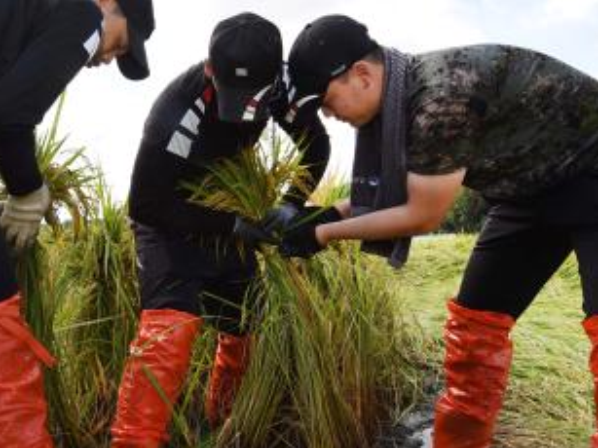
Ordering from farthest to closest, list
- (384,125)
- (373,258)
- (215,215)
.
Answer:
1. (373,258)
2. (215,215)
3. (384,125)

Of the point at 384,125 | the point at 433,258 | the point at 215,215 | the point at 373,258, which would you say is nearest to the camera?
the point at 384,125

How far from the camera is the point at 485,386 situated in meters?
2.28

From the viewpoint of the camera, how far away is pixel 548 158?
6.14 ft

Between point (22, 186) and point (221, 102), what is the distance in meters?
0.67

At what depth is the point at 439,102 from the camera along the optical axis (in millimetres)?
1744

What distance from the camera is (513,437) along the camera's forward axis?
252 centimetres

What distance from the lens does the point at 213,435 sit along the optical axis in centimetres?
200

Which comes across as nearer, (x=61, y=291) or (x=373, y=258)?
(x=61, y=291)

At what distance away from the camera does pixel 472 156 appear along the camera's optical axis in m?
1.83

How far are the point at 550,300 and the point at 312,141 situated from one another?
3963 millimetres

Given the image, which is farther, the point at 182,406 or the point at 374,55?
the point at 182,406

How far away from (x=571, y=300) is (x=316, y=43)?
4.45m

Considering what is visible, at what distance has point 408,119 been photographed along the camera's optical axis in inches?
70.9

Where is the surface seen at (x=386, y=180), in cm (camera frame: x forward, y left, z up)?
(182, -24, 12)

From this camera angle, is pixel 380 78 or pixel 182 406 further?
pixel 182 406

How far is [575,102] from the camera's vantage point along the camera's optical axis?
6.16ft

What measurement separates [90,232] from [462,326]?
4.63 ft

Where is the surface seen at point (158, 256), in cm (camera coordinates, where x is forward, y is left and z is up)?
(207, 48, -11)

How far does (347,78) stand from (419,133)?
26 centimetres

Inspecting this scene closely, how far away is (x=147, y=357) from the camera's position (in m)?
1.92

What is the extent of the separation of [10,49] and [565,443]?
7.53ft

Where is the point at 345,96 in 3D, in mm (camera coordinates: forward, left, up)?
(1836, -126, 365)
